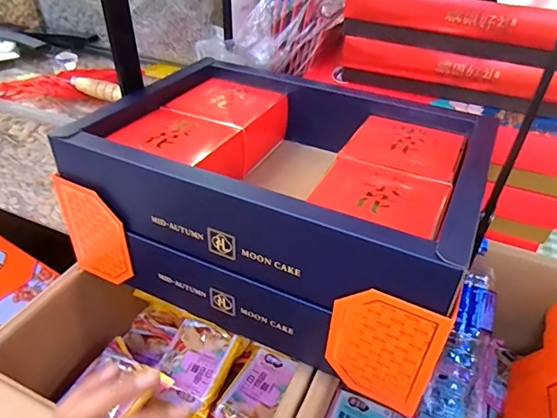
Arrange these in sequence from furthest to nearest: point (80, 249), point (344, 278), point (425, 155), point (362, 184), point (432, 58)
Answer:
point (432, 58) → point (80, 249) → point (425, 155) → point (362, 184) → point (344, 278)

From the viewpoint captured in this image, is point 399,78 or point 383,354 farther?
point 399,78

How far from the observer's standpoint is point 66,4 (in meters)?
0.765

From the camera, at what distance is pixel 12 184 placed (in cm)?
64.9

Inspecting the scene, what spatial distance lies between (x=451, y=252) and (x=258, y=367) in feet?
1.050

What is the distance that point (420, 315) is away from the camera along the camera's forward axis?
0.304 m

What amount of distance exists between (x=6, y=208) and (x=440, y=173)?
0.634m

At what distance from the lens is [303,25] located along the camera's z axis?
54.6 centimetres

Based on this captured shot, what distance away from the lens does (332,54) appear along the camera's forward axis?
22.73 inches

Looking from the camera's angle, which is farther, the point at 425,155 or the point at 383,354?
the point at 425,155

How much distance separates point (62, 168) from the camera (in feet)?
1.355

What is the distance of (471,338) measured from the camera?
19.43 inches

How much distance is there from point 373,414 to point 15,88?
596mm

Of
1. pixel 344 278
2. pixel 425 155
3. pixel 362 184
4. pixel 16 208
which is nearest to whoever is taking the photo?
pixel 344 278

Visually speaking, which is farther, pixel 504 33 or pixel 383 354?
pixel 504 33

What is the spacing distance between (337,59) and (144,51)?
1.141 feet

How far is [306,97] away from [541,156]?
26.6 cm

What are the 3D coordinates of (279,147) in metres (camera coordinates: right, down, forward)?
(0.001, -0.076, 0.554)

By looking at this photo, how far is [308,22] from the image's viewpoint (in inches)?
21.51

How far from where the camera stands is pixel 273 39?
556 millimetres

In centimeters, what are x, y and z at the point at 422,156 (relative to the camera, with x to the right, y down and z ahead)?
(13.7, -5.0, 42.3)

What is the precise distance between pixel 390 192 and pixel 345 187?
3.9 cm

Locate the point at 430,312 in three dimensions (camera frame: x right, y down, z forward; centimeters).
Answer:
(10.4, 7.0, 30.2)
